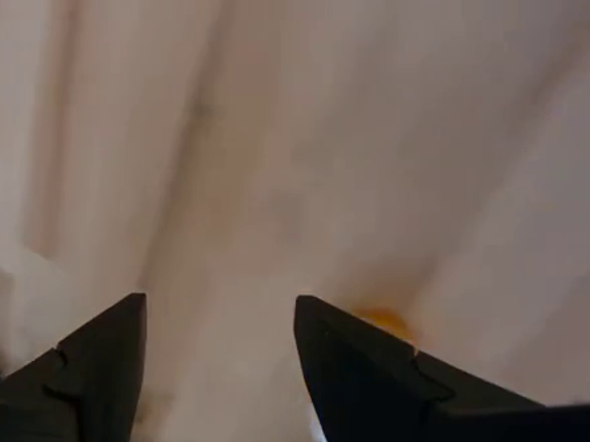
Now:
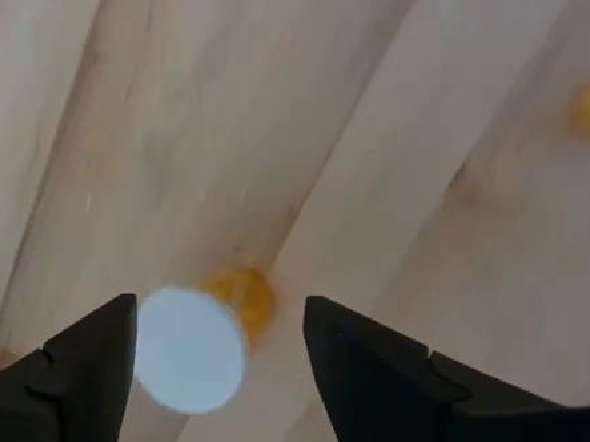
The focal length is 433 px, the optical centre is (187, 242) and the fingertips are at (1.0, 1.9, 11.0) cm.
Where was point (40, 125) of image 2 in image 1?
[146, 180]
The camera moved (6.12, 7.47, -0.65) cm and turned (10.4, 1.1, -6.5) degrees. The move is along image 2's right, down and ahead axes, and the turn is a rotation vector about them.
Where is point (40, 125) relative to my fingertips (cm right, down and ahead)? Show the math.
Match in image 1: (146, 180)
Lens distortion: small
With the camera's turn undone = (146, 180) rotated by (-10.4, -1.1, 6.5) degrees = (141, 254)
Parallax in y = 254 − 125 = 129 px
Pixels from centre = 254 − 242 = 12 px
Depth = (focal length × move down − pixels from centre × move ahead) / parallax = (433 × 7.47 − 12 × (-0.65)) / 129 = (3234.51 − (-7.8)) / 129 = 3242.31 / 129 = 25.1 cm
Right of the camera = (x − centre x) × depth / focal length = (40 − 187) × 25.1 / 433 = -8.5 cm
Down from the camera = (y − centre y) × depth / focal length = (125 − 242) × 25.1 / 433 = -6.8 cm
From the fingertips = (right, down, depth) − fingertips = (-8.5, -6.8, 25.1) − (1.0, 1.9, 11.0) = (-9.5, -8.7, 14.1) cm
Between the fingers? no
